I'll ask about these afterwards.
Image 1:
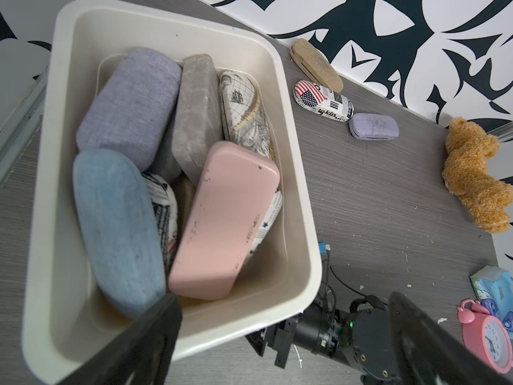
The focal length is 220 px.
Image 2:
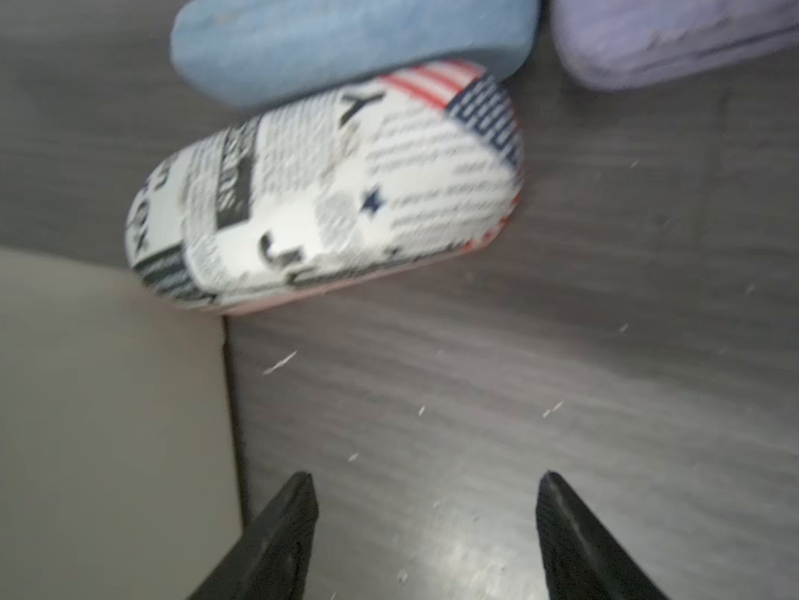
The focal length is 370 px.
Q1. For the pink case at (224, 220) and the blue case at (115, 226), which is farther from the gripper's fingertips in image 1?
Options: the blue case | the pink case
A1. the blue case

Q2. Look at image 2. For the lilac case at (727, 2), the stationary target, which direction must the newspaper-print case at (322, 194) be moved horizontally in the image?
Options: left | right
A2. right

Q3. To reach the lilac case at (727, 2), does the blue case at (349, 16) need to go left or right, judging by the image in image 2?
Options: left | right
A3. right

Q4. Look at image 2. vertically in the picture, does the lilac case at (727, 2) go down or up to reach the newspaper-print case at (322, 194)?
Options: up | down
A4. down

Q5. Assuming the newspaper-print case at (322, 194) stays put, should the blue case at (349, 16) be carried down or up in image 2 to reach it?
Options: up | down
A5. down

